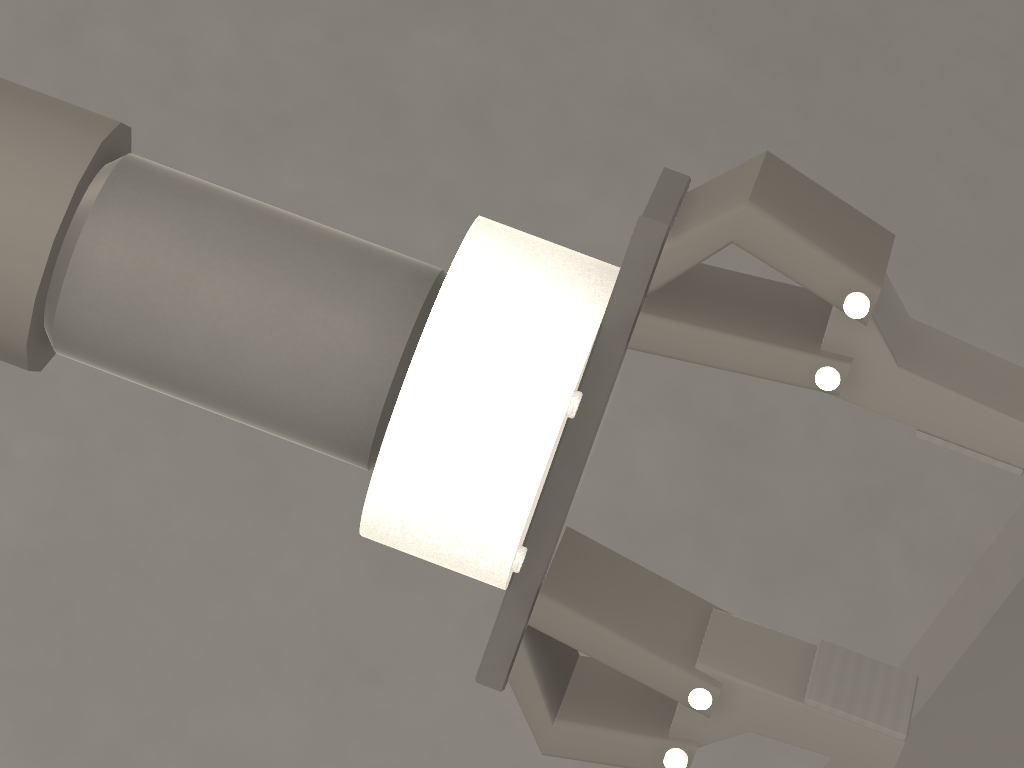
At what distance from the camera does the surface at 209,765 appear?
1. 721 centimeters
2. 451 centimeters
3. 176 centimeters
4. 282 centimeters
3
From the surface at 350,360, how far is the surface at 509,603?
1. 6 centimeters
2. 11 centimeters
1
The surface at 605,67 — depth?
1. 212 centimeters
2. 118 centimeters
1
Seen from the camera, which is farther off, the surface at 574,757 or the surface at 272,121?
1. the surface at 574,757
2. the surface at 272,121
2
